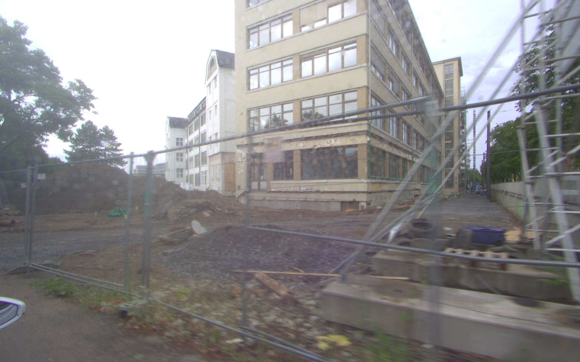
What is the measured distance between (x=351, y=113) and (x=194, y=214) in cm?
1327

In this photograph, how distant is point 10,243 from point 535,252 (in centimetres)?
1313

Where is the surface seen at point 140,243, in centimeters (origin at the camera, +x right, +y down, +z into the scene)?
(-395, 158, 784)

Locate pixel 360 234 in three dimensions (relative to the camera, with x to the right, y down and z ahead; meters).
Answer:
(2.28, 1.68, 9.64)

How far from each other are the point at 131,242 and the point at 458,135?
243ft

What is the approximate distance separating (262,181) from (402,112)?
1044 inches

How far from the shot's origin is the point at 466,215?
17.4 meters

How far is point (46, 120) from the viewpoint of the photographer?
18018mm

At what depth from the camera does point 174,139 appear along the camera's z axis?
7977cm

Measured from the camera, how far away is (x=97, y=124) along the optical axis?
255ft

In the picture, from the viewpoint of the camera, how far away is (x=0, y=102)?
17.1 meters

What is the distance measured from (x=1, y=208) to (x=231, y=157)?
26.1m

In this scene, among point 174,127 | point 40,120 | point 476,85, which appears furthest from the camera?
point 174,127

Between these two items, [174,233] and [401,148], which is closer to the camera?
[174,233]

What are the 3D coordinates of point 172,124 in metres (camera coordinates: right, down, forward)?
(-31.37, -14.56, 79.78)

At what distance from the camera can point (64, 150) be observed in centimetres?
7239

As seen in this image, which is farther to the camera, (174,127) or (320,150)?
(174,127)

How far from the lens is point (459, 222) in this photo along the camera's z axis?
13.3 metres

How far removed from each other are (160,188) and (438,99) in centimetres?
2114

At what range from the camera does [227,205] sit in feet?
58.3

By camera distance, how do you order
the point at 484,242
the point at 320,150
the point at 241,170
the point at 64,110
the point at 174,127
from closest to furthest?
the point at 484,242, the point at 64,110, the point at 320,150, the point at 241,170, the point at 174,127

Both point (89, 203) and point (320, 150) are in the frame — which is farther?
point (320, 150)

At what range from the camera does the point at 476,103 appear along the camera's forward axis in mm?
1766
